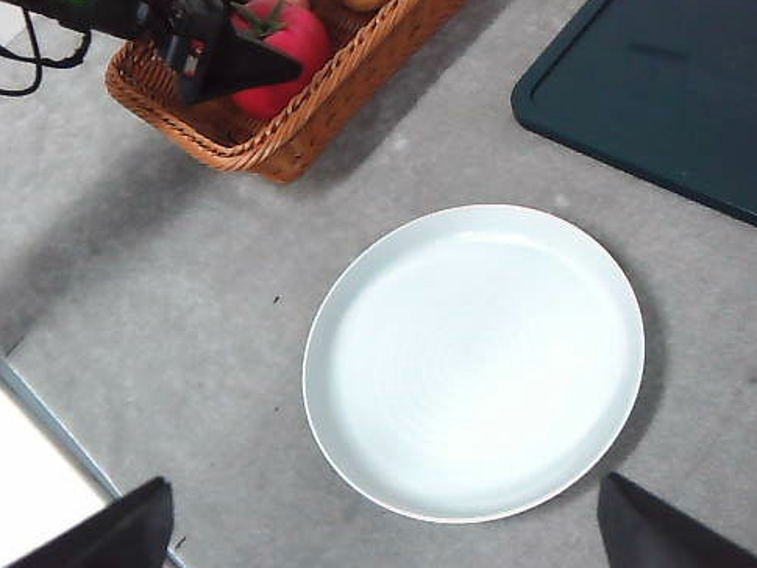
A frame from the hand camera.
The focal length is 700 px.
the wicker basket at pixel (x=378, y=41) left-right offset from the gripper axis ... Left 0.4 centimetres.
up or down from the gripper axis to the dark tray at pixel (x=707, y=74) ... Up.
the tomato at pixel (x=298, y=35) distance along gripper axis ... 41.0 centimetres.
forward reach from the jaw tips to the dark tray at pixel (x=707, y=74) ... 34.1 centimetres.
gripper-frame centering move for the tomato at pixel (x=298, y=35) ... Left 5.8 centimetres, up 8.5 centimetres.
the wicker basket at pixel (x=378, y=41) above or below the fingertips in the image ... Above.
